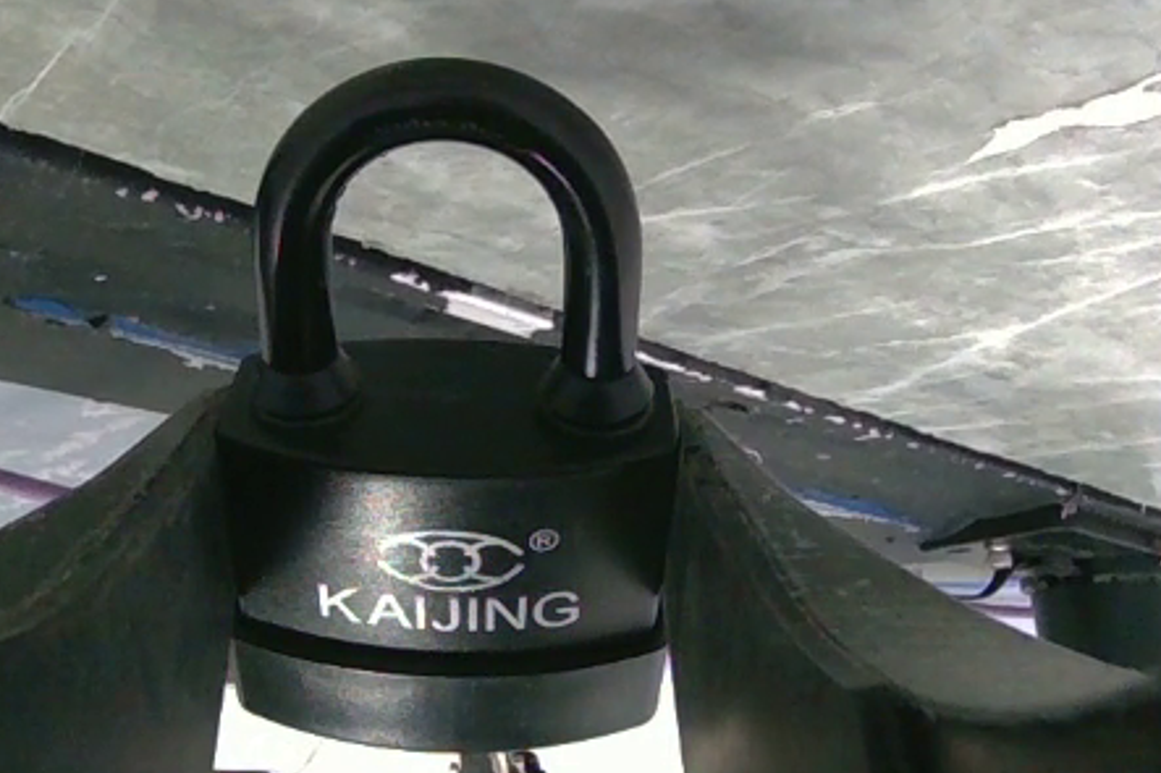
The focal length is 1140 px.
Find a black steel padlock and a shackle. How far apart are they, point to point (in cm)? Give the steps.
Black steel padlock: pixel (446, 467), depth ≈ 12.3 cm
Shackle: pixel (418, 100), depth ≈ 11.5 cm
Gap across the image ≈ 3.9 cm
Depth gap = 12.3 - 11.5 = 0.8 cm
Distance = √(gap across the image² + depth gap²) = √(3.9² + 0.8²) = 4.0 cm
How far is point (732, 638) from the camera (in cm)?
9.9
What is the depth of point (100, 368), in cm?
30.1
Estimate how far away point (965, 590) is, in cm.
53.2
